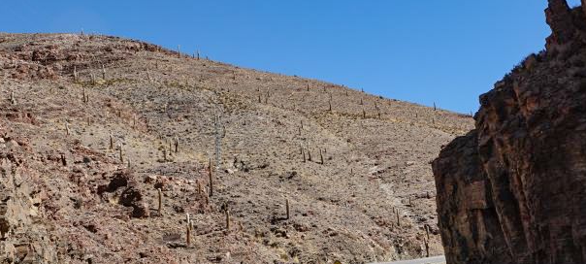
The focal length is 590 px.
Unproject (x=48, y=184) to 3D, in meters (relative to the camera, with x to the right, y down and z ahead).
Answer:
(-13.50, 2.91, 33.17)

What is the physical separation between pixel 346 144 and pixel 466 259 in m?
55.2

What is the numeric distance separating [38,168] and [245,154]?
3444 cm

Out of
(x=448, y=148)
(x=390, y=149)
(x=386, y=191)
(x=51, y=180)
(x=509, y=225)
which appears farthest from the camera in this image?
(x=390, y=149)

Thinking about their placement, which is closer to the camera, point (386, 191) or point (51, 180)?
point (51, 180)

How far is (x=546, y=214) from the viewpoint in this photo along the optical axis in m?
16.3

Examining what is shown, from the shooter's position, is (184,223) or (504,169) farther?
(184,223)

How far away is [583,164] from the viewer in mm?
15481

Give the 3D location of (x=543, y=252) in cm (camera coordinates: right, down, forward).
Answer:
(709, 341, 1669)

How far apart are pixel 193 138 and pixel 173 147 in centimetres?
520

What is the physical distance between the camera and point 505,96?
752 inches

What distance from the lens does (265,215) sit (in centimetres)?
5200

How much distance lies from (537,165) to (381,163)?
5485cm

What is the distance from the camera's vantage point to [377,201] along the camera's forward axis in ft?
198

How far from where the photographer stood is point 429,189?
63.7m

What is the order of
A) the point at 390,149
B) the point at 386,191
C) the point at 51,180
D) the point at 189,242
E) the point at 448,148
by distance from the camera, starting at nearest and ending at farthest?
the point at 448,148
the point at 51,180
the point at 189,242
the point at 386,191
the point at 390,149

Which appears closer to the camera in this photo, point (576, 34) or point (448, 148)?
point (576, 34)

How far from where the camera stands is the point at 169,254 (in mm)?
39393

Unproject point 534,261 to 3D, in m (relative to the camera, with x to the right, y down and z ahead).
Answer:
(7.03, 3.77, 17.24)

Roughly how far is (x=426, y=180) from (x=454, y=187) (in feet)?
144

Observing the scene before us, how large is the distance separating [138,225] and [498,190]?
30773mm

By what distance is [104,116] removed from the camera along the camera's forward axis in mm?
73566

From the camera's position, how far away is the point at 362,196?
61.1 meters
